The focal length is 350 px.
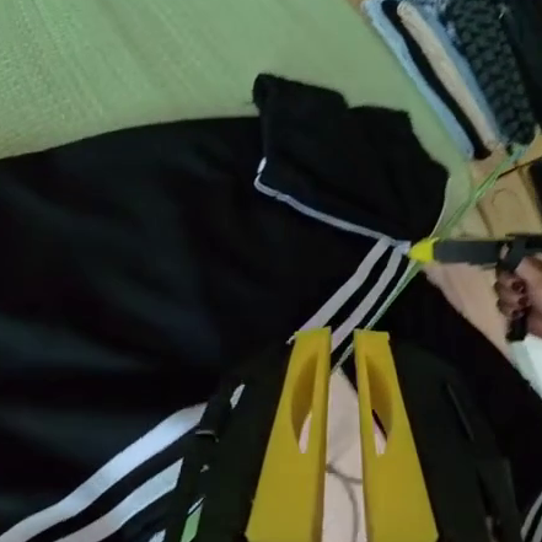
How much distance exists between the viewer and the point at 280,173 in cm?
27.1

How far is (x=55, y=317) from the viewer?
0.554 feet

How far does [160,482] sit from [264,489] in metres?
0.127

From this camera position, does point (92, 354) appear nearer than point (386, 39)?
Yes

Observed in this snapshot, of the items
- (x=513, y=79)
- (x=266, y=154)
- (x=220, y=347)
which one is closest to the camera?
(x=220, y=347)

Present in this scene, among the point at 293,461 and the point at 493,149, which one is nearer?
the point at 293,461

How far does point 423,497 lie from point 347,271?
224mm

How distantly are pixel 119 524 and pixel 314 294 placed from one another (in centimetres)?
19.2

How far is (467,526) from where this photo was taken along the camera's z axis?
0.047 metres

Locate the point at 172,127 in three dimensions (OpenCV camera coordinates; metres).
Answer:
(-0.073, -0.105, 0.244)

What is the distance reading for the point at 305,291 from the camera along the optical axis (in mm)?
247

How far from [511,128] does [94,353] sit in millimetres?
584

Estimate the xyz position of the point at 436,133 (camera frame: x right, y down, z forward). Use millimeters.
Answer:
(241, -223, 479)

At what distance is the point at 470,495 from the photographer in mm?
53

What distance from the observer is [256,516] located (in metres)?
0.059

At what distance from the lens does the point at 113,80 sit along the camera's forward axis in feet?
0.789

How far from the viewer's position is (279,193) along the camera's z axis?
269 millimetres

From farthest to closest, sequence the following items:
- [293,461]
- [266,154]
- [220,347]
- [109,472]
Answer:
[266,154] → [220,347] → [109,472] → [293,461]

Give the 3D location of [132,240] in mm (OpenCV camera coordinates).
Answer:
(-83, -20, 203)

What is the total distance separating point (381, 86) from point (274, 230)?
332mm

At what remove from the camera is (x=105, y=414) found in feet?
0.534

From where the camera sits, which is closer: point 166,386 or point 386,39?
point 166,386

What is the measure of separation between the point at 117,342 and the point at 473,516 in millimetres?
182
